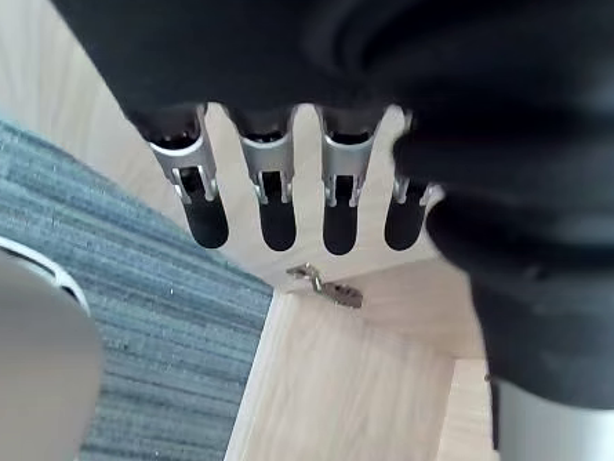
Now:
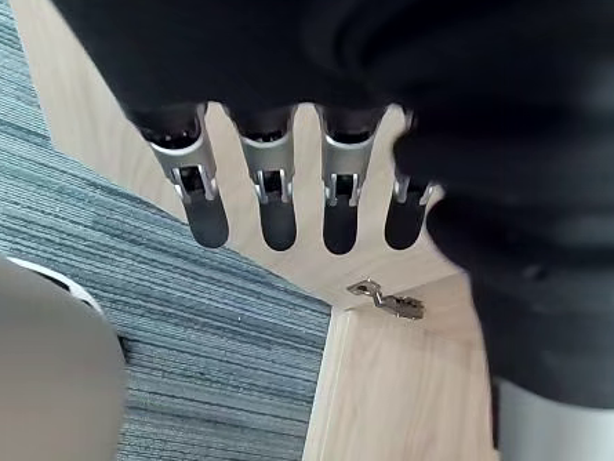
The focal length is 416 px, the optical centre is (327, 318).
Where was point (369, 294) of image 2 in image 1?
[307, 279]
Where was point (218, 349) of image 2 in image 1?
[146, 323]
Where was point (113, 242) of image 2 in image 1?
[31, 196]
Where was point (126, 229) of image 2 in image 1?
[47, 184]
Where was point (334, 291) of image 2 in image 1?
[275, 273]
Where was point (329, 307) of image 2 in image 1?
[270, 288]
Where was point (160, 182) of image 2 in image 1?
[84, 134]
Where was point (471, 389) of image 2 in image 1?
[406, 380]
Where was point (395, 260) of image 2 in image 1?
hidden
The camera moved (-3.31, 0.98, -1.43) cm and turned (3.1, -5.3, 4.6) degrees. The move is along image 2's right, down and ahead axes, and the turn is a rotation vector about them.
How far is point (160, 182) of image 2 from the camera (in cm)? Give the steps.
Same point in image 1: (84, 134)
Lens distortion: small
Corrected for the turn = (84, 134) rotated by (-3.1, 5.3, -4.6) degrees = (125, 185)
Parallax in x = 125 - 160 = -35 px
Pixels from centre = 125 - 327 = -202 px
Depth = (focal length · move right - pixels from centre · move ahead) / parallax = (416 · (-3.31) - (-202) · (-1.43)) / (-35) = (-1376.96 - 288.86) / (-35) = -1665.82 / (-35) = 47.6 cm
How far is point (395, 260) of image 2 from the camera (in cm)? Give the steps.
Same point in image 1: hidden, so can't triangulate
Depth ≈ 43.7 cm
